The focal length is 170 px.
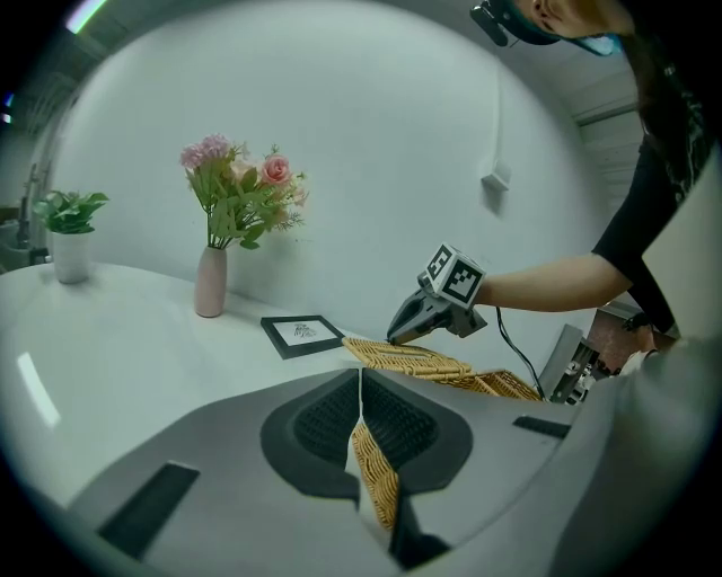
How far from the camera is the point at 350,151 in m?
0.361

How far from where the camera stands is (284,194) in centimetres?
26.8

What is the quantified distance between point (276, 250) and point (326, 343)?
25.2 centimetres

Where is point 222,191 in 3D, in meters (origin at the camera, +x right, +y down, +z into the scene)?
(-0.215, -0.151, 0.201)

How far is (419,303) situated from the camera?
312 millimetres

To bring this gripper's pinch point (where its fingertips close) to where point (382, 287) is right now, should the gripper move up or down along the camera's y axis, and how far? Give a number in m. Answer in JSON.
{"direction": "up", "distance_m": 0.052}

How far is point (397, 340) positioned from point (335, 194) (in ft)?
1.173

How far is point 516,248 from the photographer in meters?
0.491

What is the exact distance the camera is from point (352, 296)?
440 millimetres

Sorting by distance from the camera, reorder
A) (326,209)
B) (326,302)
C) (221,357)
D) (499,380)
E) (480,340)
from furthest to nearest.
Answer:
1. (480,340)
2. (326,302)
3. (326,209)
4. (499,380)
5. (221,357)

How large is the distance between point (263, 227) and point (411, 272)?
14.41 inches

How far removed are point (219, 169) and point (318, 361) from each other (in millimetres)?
357

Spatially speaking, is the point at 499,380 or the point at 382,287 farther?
the point at 382,287

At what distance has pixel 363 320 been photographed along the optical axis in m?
0.457

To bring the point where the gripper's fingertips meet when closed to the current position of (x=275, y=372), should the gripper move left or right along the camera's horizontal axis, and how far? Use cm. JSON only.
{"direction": "left", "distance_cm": 13.3}

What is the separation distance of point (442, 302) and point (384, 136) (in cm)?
44.0

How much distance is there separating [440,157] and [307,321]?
57.3cm

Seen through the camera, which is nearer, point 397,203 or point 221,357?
point 221,357

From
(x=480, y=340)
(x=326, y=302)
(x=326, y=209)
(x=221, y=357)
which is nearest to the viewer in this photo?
(x=221, y=357)

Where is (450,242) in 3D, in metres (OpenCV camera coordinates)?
(0.256, -0.128, 0.447)

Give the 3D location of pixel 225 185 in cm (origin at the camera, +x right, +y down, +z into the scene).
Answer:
(-21.2, -16.0, 20.1)

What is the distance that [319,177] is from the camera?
36.6cm

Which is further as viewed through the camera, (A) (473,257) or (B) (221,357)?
(A) (473,257)

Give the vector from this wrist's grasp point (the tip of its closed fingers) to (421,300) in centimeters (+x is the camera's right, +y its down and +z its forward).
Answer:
(10.4, -2.9, 19.6)

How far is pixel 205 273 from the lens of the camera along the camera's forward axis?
0.241 meters

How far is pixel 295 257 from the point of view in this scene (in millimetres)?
399

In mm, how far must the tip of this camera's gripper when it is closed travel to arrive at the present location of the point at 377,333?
369
